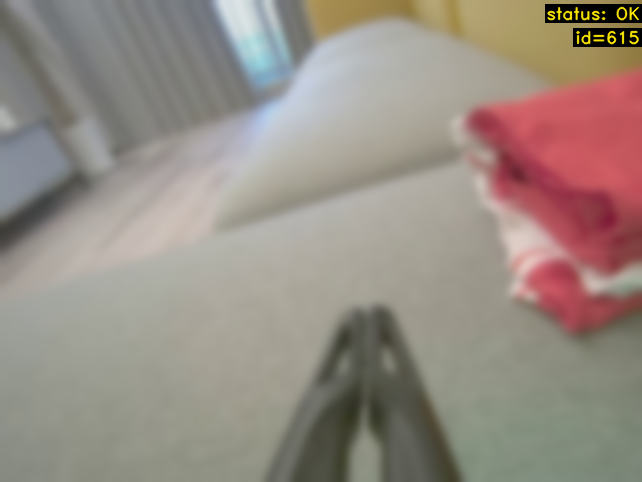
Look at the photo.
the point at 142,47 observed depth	3.62 m
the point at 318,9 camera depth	2.61 m
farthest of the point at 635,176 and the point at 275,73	The point at 275,73
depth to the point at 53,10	3.53 m
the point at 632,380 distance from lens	0.14 m
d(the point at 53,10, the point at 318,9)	2.27 m
